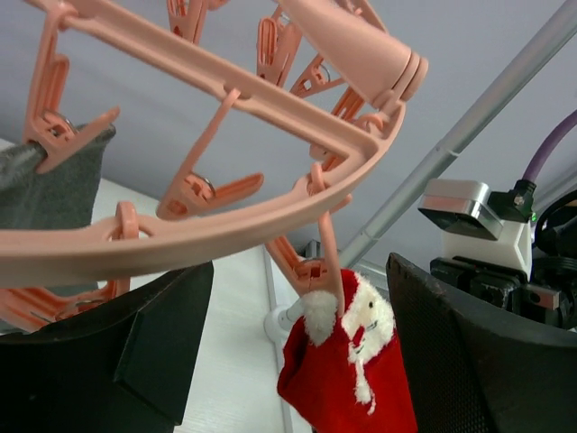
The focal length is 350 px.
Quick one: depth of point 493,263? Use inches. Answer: About 9.2 inches
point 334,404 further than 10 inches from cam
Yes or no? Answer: No
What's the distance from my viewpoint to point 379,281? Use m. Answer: About 0.745 metres
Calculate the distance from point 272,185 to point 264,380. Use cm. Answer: About 31.6 centimetres
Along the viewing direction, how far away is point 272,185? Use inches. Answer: About 24.7 inches
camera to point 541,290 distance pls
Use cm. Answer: About 20.8 centimetres
